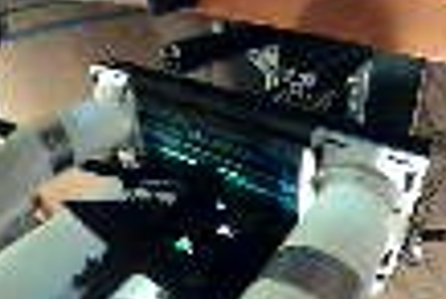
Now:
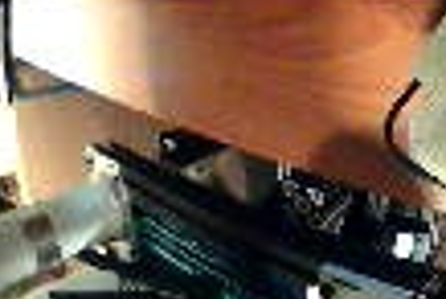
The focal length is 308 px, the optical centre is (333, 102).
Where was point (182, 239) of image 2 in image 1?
[185, 132]
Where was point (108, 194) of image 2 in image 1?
[116, 102]
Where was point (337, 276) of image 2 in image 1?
[328, 137]
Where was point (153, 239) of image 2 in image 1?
[157, 139]
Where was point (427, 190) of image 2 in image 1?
[394, 34]
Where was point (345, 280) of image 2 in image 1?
[336, 140]
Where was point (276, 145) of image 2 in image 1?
[284, 13]
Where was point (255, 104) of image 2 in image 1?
out of view
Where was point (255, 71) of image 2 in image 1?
out of view
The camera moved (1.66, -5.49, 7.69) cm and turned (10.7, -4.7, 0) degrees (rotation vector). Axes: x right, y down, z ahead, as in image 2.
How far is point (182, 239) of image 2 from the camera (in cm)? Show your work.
Match in image 1: (185, 132)
Lens distortion: too large to triangulate
Estimated depth ≈ 36.5 cm
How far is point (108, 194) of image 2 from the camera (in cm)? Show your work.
Match in image 1: (116, 102)
Lens distortion: too large to triangulate
Estimated depth ≈ 40.8 cm
